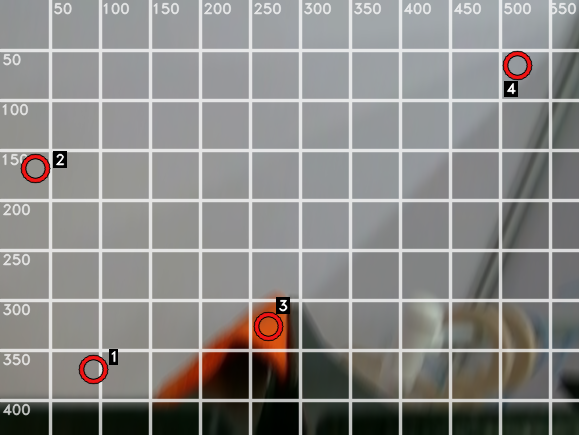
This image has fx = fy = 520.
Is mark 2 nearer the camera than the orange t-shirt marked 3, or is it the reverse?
The orange t-shirt marked 3
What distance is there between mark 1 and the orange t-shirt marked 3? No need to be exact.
39 centimetres
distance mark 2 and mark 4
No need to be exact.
62 centimetres
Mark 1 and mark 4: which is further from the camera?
Mark 4
